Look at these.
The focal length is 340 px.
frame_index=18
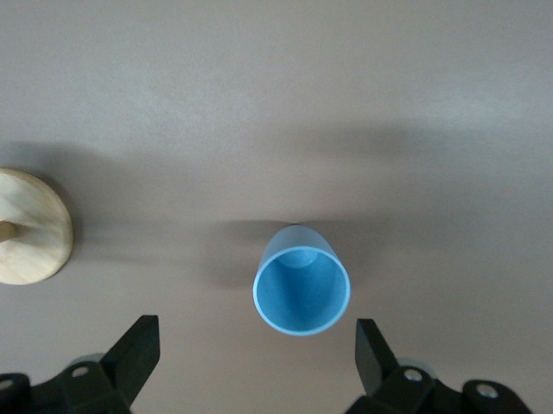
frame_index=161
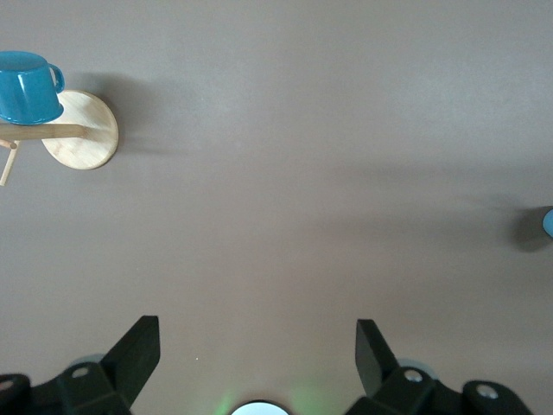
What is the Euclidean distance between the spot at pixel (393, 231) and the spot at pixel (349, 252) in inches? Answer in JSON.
{"value_in": 3.4}
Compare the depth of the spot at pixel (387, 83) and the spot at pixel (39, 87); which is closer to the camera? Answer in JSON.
{"value": "spot at pixel (39, 87)"}
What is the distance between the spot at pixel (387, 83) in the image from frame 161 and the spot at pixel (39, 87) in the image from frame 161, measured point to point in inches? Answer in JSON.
{"value_in": 19.4}
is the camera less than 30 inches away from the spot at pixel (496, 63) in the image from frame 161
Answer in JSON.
{"value": true}
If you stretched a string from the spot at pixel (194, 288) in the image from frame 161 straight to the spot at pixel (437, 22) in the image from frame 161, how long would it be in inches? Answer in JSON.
{"value_in": 24.0}
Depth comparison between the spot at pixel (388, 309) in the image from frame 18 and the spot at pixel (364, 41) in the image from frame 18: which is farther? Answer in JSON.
{"value": "spot at pixel (388, 309) in the image from frame 18"}
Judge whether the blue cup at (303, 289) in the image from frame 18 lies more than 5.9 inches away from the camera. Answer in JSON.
{"value": true}
